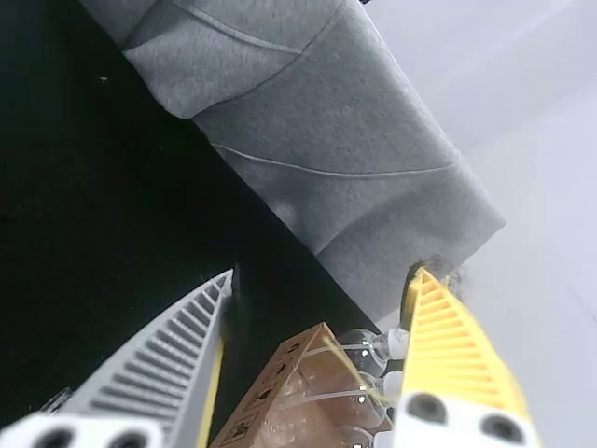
### What's the camera depth reading for pixel 312,188? Give it in cm. Tell me briefly.
Close to 45.5 cm.

### What's the camera depth reading for pixel 173,420? Give it in cm. Tell me briefly.
Close to 8.6 cm.

### What's the camera depth reading for pixel 518,142? Give it in cm. Tell me briefly.
Close to 102.9 cm.

